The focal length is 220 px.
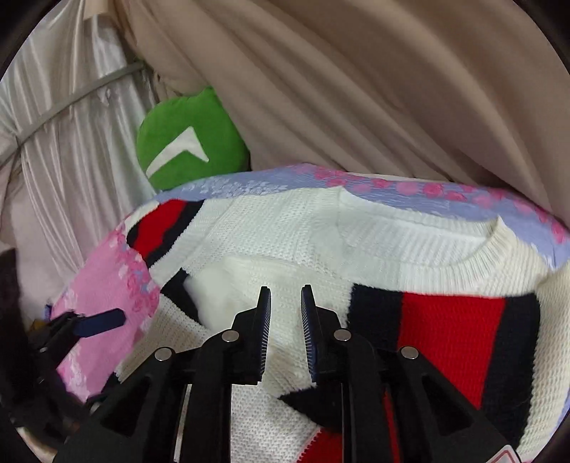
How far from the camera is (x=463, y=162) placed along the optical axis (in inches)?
9.18

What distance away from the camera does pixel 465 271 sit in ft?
0.510

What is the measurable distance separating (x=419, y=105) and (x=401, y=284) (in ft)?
0.735

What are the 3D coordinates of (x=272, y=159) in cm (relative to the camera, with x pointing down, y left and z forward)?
(-17.5, 2.9, 46.4)

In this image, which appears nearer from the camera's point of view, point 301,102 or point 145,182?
point 301,102

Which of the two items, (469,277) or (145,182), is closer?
(469,277)

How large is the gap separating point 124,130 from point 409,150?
29.19 inches

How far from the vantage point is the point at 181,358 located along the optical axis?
0.224 ft

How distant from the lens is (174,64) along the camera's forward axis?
380mm

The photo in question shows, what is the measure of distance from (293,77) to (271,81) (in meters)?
0.048

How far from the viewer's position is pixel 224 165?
1.611 feet

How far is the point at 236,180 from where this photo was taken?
406 mm

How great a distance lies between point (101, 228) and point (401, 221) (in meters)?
0.740

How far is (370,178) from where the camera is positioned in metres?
0.332

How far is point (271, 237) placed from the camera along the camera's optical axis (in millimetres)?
266

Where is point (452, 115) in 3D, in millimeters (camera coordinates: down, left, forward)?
(-149, -201, 176)

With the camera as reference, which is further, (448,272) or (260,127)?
(260,127)

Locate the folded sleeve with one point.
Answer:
(249, 281)
